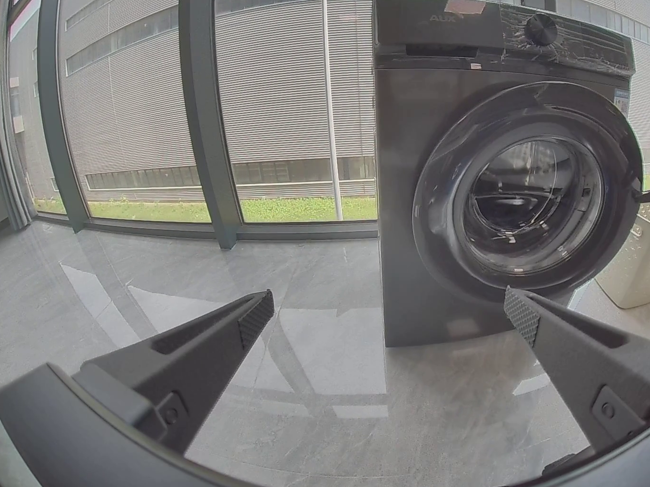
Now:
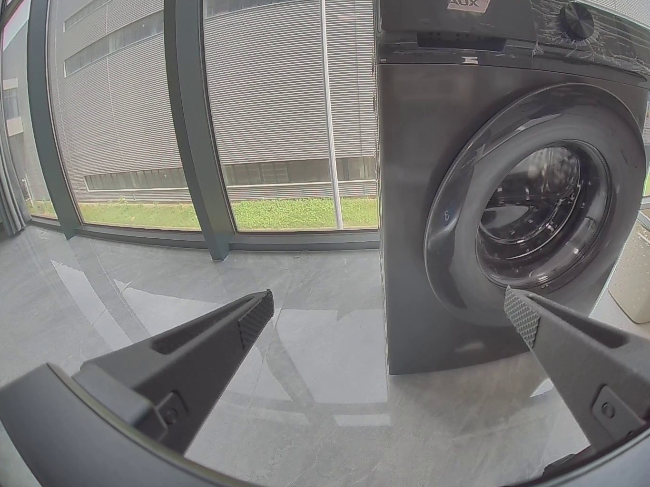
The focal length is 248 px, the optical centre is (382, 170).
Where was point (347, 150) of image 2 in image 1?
[348, 148]
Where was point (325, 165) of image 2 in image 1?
[326, 165]
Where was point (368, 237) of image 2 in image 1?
[366, 227]
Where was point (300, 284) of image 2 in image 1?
[304, 269]
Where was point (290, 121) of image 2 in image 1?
[296, 119]
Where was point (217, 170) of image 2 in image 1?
[227, 166]
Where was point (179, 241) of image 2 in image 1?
[188, 232]
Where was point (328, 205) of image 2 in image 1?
[328, 204]
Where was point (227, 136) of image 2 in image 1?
[231, 134]
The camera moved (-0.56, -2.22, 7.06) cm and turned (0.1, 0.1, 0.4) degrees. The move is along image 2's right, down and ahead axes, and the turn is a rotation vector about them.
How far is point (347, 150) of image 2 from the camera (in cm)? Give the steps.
In image 1: (348, 148)
Lens distortion: small
Without the rotation = (348, 148) rotated by (-0.1, -0.1, -0.4) degrees = (347, 149)
Disparity in y = 149 − 150 = -1 px, too small to triangulate
Depth by eye ≈ 100.7 cm
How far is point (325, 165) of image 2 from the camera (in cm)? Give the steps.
In image 1: (326, 165)
Lens distortion: small
Without the rotation = (326, 165) rotated by (-0.1, -0.1, -0.4) degrees = (326, 166)
Disparity in x = 326 − 325 = 1 px, too small to triangulate
Depth by eye ≈ 102.5 cm
